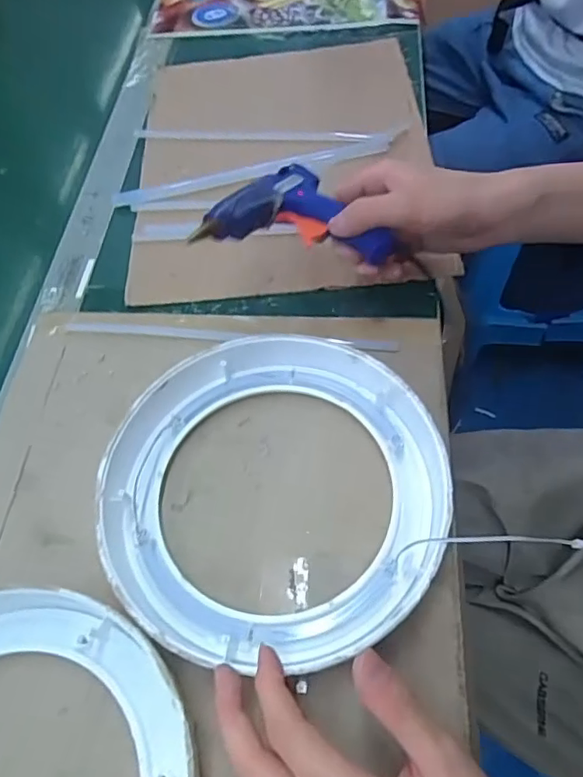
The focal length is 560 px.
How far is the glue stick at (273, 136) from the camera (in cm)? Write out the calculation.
Endpoints: (135, 134), (372, 139)
True size ≈ 23.9 cm
Size in pixels = √((372 − 135)² + (139 − 134)²) = 237 px
Depth = focal length × true size / size in pixels = 560 × 23.9 / 237 = 56.5 cm
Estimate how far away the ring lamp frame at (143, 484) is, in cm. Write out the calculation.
Endpoints: (97, 504), (453, 504)
True size ≈ 22.8 cm
Size in pixels = 453 − 97 = 356 px
Depth = focal length × true size / size in pixels = 560 × 22.8 / 356 = 35.9 cm
